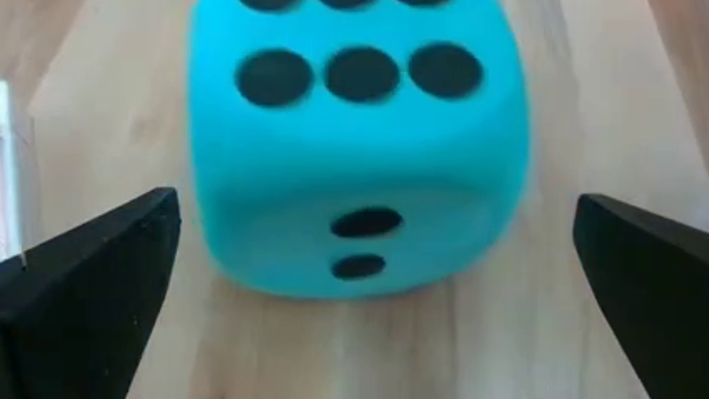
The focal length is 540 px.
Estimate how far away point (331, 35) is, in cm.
12.6
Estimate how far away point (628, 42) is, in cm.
24.5
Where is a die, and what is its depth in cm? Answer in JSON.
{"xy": [359, 109], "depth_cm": 11.4}
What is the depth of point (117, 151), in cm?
20.0
